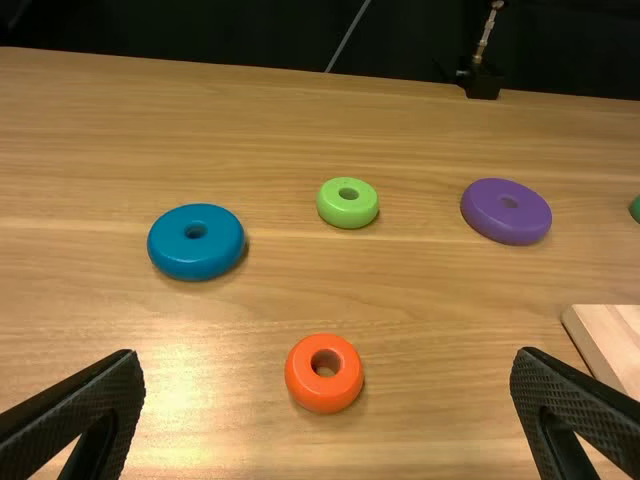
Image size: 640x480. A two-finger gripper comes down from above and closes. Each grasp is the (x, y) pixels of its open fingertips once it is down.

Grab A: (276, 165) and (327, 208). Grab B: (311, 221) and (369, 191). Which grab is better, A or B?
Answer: B

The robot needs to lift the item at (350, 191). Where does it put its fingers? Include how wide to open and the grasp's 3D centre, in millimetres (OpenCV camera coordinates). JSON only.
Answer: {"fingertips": [[304, 201], [388, 216]], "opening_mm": 72, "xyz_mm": [19, -25, 334]}

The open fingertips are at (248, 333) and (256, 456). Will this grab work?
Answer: No

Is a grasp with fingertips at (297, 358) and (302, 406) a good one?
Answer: No

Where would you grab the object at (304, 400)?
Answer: [[267, 368], [379, 394]]

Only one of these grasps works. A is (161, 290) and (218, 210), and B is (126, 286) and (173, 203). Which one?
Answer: A

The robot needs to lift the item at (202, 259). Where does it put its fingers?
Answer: [[133, 256], [257, 238]]

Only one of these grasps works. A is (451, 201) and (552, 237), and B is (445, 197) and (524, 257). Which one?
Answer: A

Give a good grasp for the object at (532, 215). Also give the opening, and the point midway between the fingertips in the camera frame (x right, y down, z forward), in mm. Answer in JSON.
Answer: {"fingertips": [[455, 195], [553, 237]], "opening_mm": 90, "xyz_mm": [161, -20, 351]}

